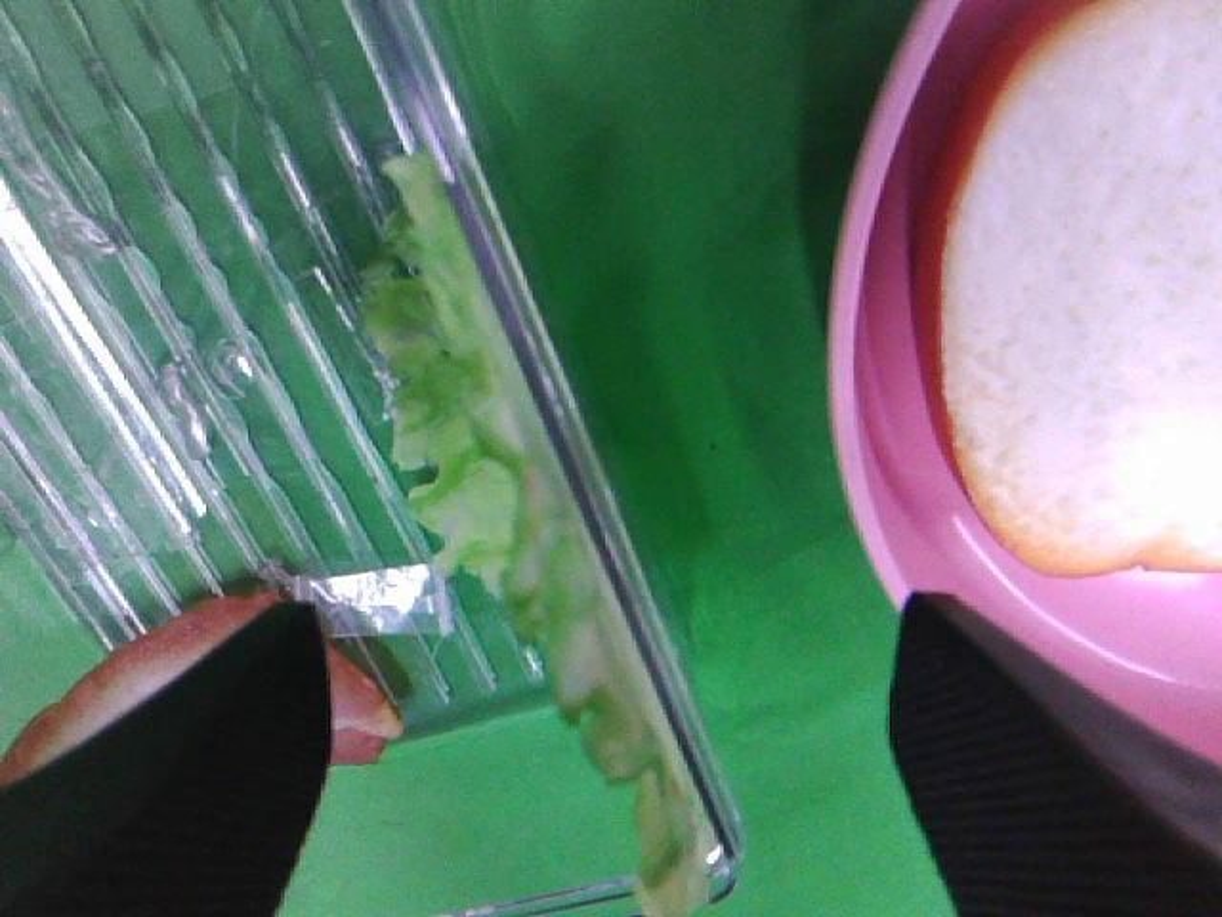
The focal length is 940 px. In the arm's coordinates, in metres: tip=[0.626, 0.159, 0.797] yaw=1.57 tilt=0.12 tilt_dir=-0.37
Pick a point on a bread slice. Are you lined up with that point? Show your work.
Bread slice: pixel (1075, 224)
Spot straight below the gripper: (618, 426)
Gap right in the image ≈ 0.063 m
Gap up in the image ≈ 0.048 m
Image right, in the arm's axes = (cos(yaw), sin(yaw)) = (cos(1.57), sin(1.57)) = (0.001, 1.000)
Image up, in the arm's axes = (-sin(yaw), cos(yaw)) = (-1.000, 0.001)
Move = gap right × image right + gap up × image up = 0.063 × (0.001, 1.000) + 0.048 × (-1.000, 0.001) = (-0.048, 0.063) m
Target = tip + move = (0.626, 0.159) + (-0.048, 0.063) = (0.578, 0.222) m
Length of the move = √((-0.048)² + 0.063²) = 0.079 m
Lined up (within 0.02 m)? 0.079 ≥ 0.02, so no
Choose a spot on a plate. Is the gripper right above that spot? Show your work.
Plate: pixel (1135, 635)
Spot straight below the gripper: (618, 426)
Gap right in the image ≈ 0.100 m
Gap up in the image ≈ -0.034 m
Image right, in the arm's axes = (cos(yaw), sin(yaw)) = (cos(1.57), sin(1.57)) = (0.001, 1.000)
Image up, in the arm's axes = (-sin(yaw), cos(yaw)) = (-1.000, 0.001)
Move = gap right × image right + gap up × image up = 0.100 × (0.001, 1.000) + (-0.034) × (-1.000, 0.001) = (0.034, 0.100) m
Target = tip + move = (0.626, 0.159) + (0.034, 0.100) = (0.660, 0.259) m
Length of the move = √(0.034² + 0.100²) = 0.106 m
Lined up (within 0.02 m)? 0.106 ≥ 0.02, so no
